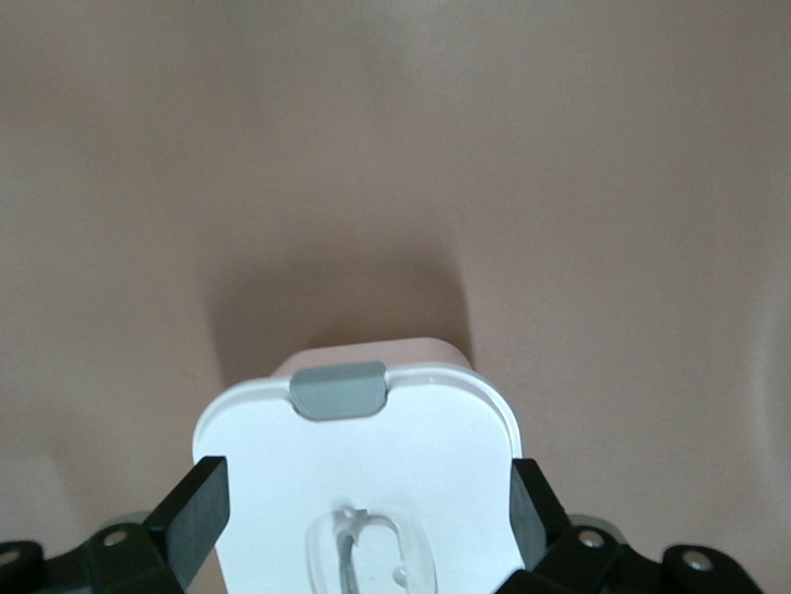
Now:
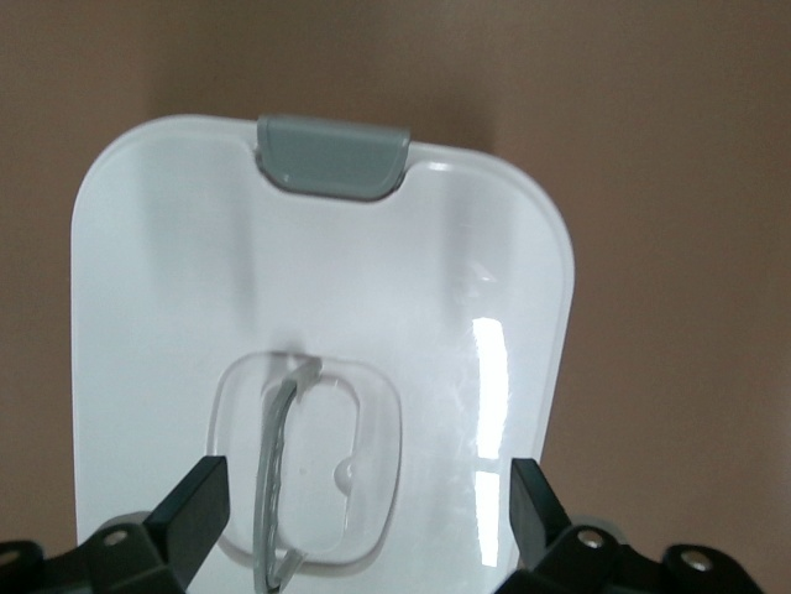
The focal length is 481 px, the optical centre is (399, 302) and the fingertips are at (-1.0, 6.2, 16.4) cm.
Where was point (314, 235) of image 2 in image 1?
[341, 441]
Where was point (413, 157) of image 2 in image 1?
[390, 382]
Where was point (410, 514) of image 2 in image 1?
[448, 588]
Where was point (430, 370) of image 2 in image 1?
[436, 502]
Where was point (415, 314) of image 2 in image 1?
[417, 472]
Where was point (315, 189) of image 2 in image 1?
[334, 417]
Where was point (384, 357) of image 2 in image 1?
[405, 500]
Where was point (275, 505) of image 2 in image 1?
out of view
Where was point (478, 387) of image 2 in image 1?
[470, 507]
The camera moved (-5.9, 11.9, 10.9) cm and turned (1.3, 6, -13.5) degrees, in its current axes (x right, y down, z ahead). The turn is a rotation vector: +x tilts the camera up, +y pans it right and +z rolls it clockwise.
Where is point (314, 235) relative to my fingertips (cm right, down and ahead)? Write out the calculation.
Same point in image 1: (341, 441)
Lens distortion: small
Without the rotation = (341, 441) rotated by (-1.3, -6, 13.5) degrees = (256, 432)
Parallax in y = 432 - 235 = 197 px
Pixels from centre = 432 - 302 = 130 px
Depth = (focal length * move down - pixels from centre * move ahead) / parallax = (481 * 11.9 - 130 * 10.9) / 197 = (5723.9 - 1417) / 197 = 4306.9 / 197 = 21.9 cm
Right of the camera = (x - centre x) * depth / focal length = (314 - 399) * 21.9 / 481 = -3.9 cm
Down from the camera = (y - centre y) * depth / focal length = (235 - 302) * 21.9 / 481 = -3.1 cm
Offset = (right, down, depth) - fingertips = (-3.9, -3.1, 21.9) - (-1.0, 6.2, 16.4) = (-2.9, -9.3, 5.5) cm
If I closed now, would that point be between the fingertips? no
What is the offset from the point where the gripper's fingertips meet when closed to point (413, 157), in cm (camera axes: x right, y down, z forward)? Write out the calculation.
Same point in image 1: (390, 382)
Lens distortion: small
Without the rotation = (390, 382) rotated by (-1.3, -6, 13.5) degrees = (320, 384)
Parallax in y = 384 - 157 = 227 px
Pixels from centre = 384 - 302 = 82 px
Depth = (focal length * move down - pixels from centre * move ahead) / parallax = (481 * 11.9 - 82 * 10.9) / 227 = (5723.9 - 893.8) / 227 = 4830.1 / 227 = 21.3 cm
Right of the camera = (x - centre x) * depth / focal length = (413 - 399) * 21.3 / 481 = 0.6 cm
Down from the camera = (y - centre y) * depth / focal length = (157 - 302) * 21.3 / 481 = -6.4 cm
Offset = (right, down, depth) - fingertips = (0.6, -6.4, 21.3) - (-1.0, 6.2, 16.4) = (1.6, -12.6, 4.9) cm
If I closed now, would that point be between the fingertips? no
